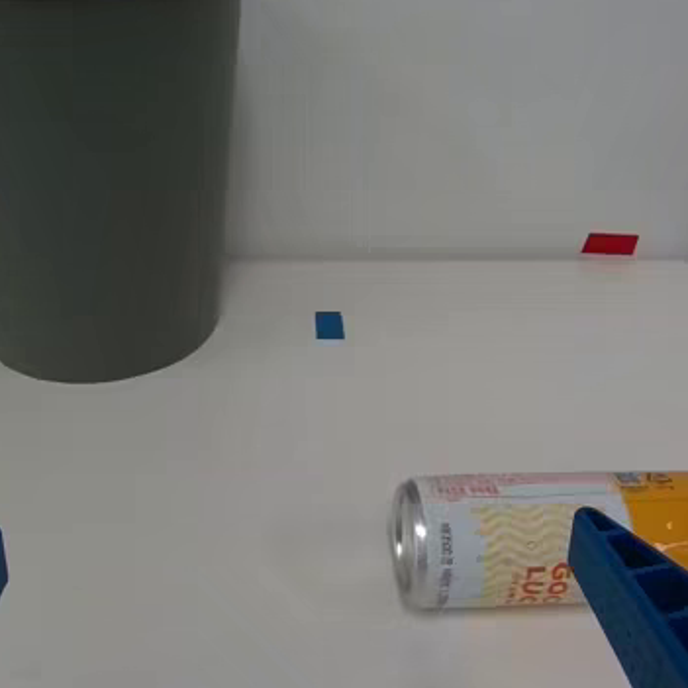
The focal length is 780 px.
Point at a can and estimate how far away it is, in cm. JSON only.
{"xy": [498, 545], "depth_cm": 29.9}
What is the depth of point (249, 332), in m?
0.519
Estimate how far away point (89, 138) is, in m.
0.376
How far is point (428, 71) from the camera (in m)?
0.554
